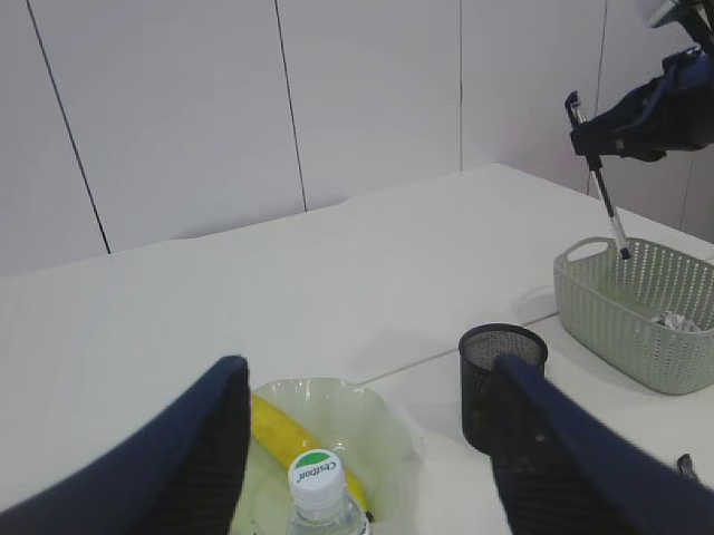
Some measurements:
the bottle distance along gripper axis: 14.1 cm
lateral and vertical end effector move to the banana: 8.0 cm left, then 28.5 cm down
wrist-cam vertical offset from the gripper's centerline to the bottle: 18.1 cm down
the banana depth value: 53.2 cm
